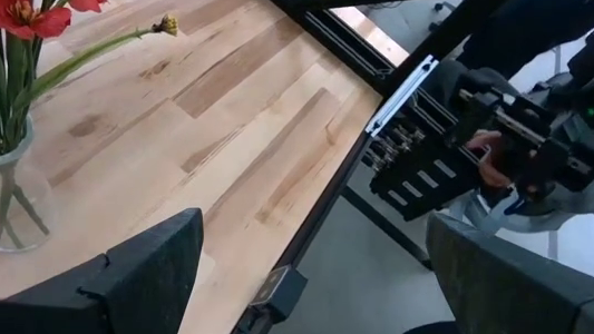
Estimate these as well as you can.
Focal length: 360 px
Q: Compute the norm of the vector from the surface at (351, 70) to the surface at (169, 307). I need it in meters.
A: 0.620 m
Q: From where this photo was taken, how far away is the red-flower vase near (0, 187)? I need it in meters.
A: 0.232 m
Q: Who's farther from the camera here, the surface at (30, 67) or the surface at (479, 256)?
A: the surface at (30, 67)
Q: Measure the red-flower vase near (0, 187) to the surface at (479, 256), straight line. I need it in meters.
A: 0.282 m
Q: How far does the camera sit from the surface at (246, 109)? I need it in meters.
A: 0.492 m
